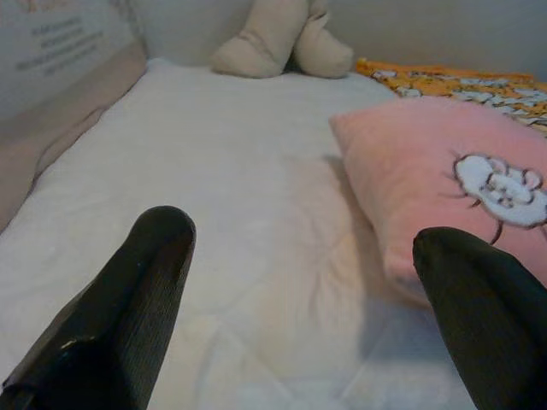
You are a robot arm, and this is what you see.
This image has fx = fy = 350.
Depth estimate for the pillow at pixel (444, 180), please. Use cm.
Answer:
About 28.9 cm from the camera.
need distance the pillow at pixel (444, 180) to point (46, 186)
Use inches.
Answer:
The distance is about 19.0 in.
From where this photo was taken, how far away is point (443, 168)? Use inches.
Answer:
Its depth is about 11.8 in.
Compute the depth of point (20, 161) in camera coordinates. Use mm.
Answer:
That's 480 mm.
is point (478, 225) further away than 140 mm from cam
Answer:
Yes.
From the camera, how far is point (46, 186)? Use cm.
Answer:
Maybe 46.7 cm.
